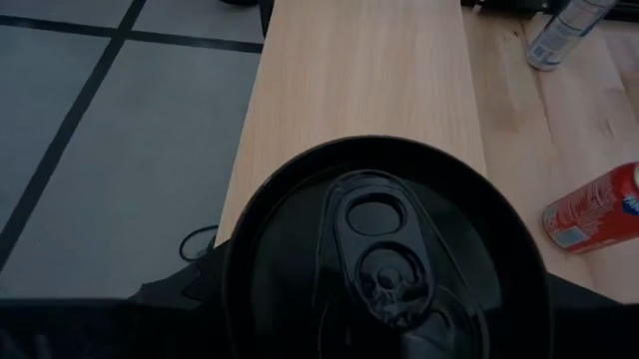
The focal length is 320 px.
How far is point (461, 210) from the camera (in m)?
0.086
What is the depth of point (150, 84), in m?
1.539
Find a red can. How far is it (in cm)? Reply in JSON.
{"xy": [591, 219], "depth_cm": 32.3}
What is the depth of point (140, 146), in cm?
137.7
